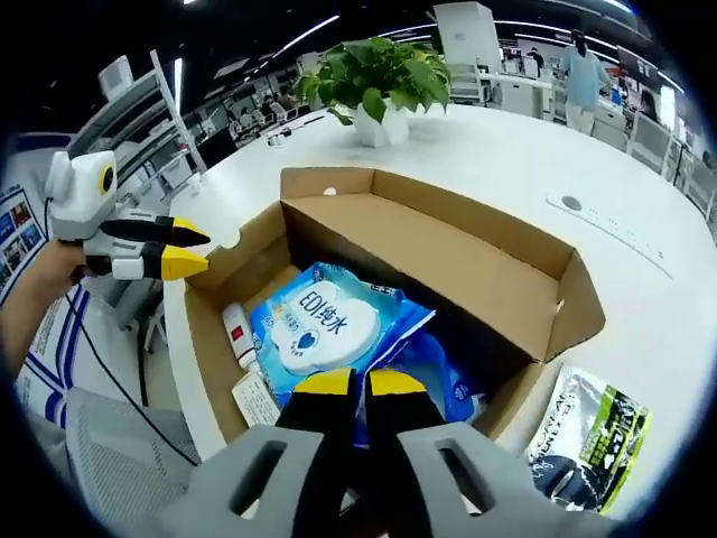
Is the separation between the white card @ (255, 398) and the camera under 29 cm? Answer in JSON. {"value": true}
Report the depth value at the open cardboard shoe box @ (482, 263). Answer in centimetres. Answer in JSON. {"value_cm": 18.0}
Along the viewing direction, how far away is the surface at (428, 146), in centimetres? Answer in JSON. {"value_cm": 49.2}
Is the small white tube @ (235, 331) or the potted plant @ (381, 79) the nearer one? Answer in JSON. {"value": "small white tube"}
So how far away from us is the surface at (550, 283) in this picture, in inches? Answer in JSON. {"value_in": 6.7}
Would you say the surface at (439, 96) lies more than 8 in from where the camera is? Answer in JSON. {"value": true}
